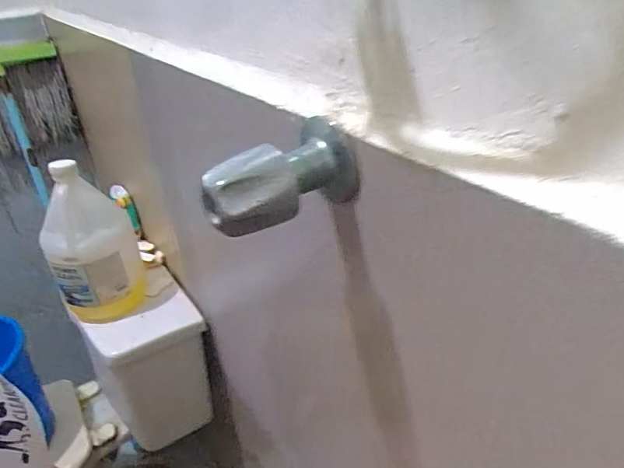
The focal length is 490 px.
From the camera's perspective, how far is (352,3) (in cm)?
32.1

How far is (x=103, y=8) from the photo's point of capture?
700mm

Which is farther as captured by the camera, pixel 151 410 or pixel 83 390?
pixel 83 390

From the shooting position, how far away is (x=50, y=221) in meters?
0.79

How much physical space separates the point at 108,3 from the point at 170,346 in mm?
581

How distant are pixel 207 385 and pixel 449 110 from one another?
0.78 metres

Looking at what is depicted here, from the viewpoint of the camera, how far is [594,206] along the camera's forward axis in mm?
234

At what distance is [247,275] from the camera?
808 millimetres

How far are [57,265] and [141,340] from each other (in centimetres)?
19.1

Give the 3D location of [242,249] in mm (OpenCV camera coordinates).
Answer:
(-112, 24, 783)

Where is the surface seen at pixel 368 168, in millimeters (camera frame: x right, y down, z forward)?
(40, -47, 344)

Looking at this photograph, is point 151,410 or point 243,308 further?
point 151,410

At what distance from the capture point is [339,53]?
1.167 ft

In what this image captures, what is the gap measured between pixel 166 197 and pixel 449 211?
27.90 inches

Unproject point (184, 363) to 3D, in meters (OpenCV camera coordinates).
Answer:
(-0.241, 0.245, 0.919)

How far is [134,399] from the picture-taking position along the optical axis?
0.95 meters

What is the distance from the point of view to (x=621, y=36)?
8.24 inches

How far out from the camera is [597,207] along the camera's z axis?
0.23m

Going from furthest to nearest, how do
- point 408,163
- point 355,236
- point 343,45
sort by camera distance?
1. point 355,236
2. point 343,45
3. point 408,163

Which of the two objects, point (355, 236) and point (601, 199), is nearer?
point (601, 199)

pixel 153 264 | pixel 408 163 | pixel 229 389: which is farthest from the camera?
pixel 153 264

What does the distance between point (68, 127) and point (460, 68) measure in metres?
1.17

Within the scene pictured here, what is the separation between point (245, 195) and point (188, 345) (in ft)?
2.18
